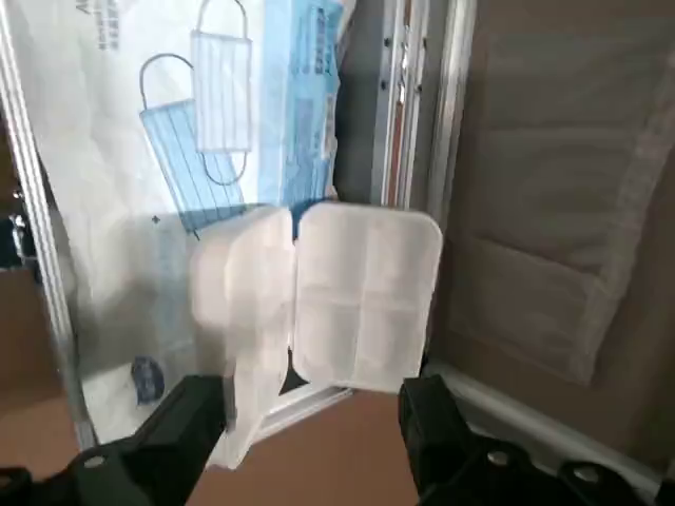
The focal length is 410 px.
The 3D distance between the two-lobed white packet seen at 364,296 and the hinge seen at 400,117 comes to 95 mm.
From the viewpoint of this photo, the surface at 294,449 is 414 mm away.
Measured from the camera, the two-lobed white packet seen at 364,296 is 205 mm away.
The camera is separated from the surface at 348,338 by 214 mm.
